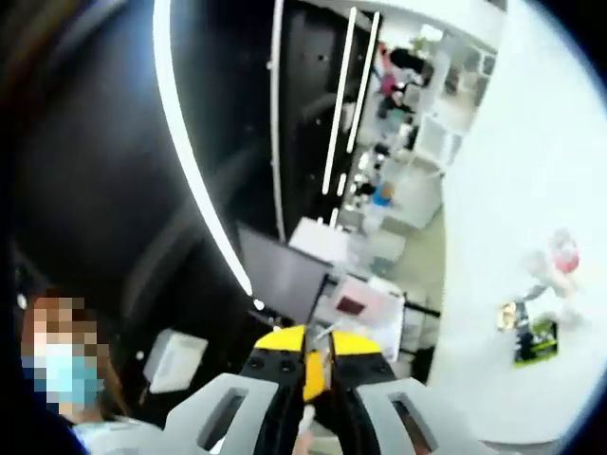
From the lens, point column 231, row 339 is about 12.0 ft away.
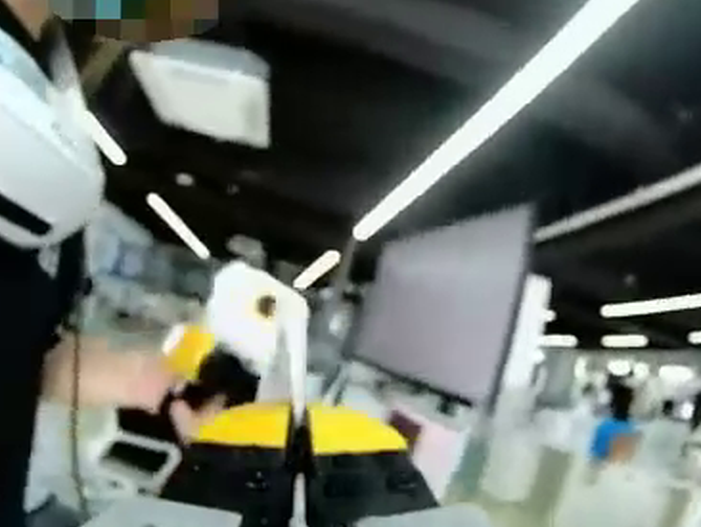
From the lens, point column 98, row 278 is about 17.4 ft away.
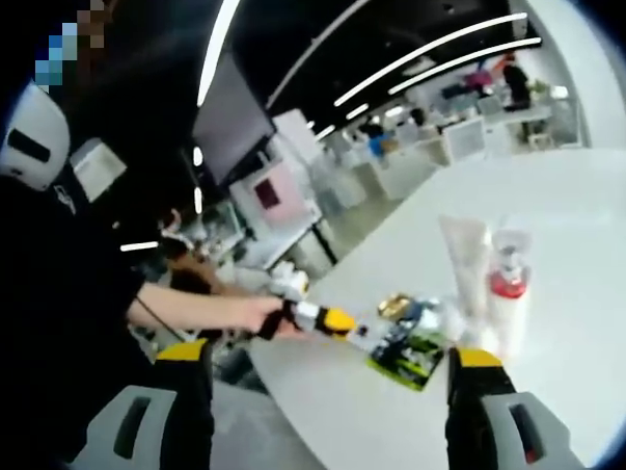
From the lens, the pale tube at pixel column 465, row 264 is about 0.6 ft away.
